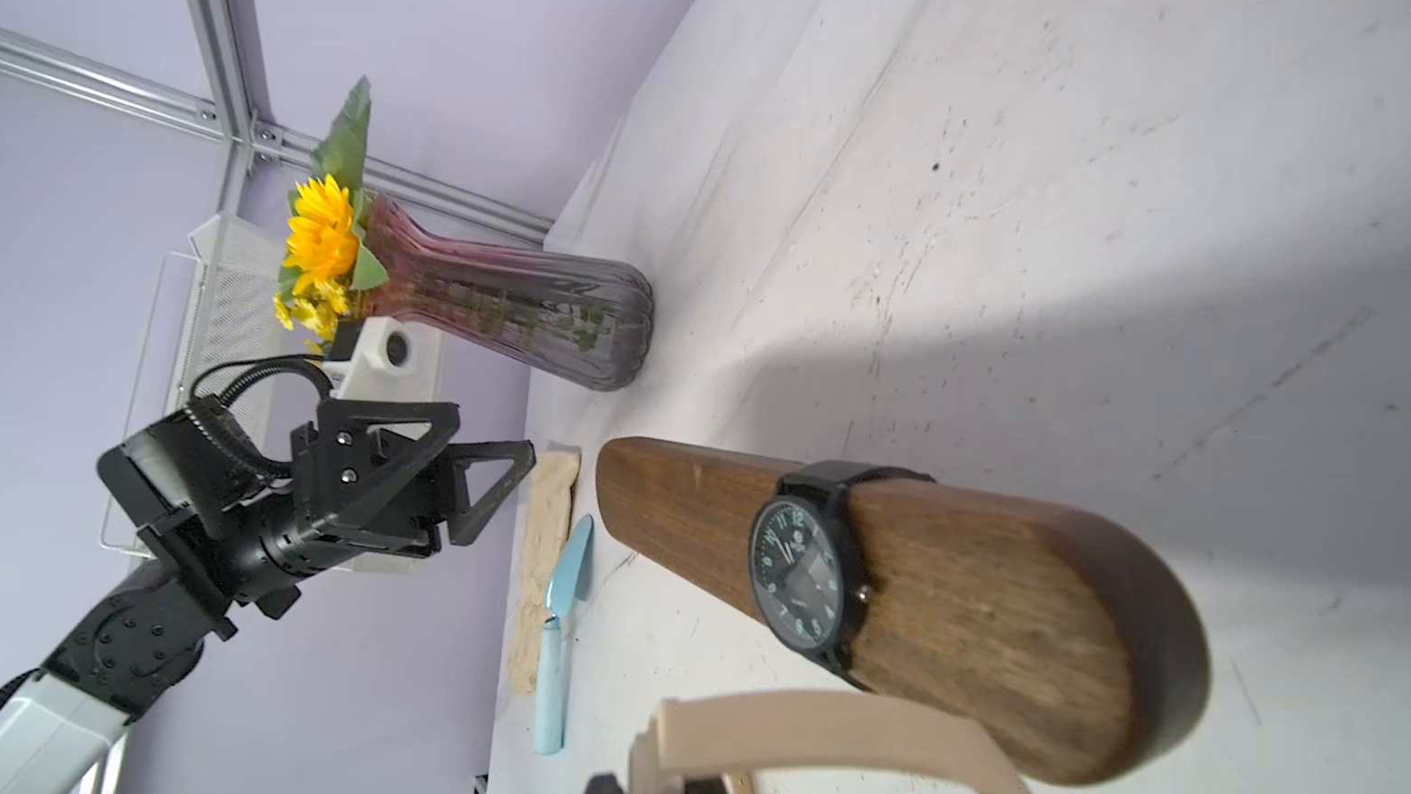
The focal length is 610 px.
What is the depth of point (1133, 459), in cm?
17.8
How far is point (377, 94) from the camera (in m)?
0.701
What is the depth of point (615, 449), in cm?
30.0
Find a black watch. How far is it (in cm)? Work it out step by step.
Location: (808, 570)
Edge pixels: (780, 640), (859, 463)
Apparent span = √((859 − 780)² + (640 − 463)²) = 194 px
Real span ≈ 5.0 cm
Depth = focal length × real span / apparent span = 610 × 5.0 / 194 = 15.7 cm
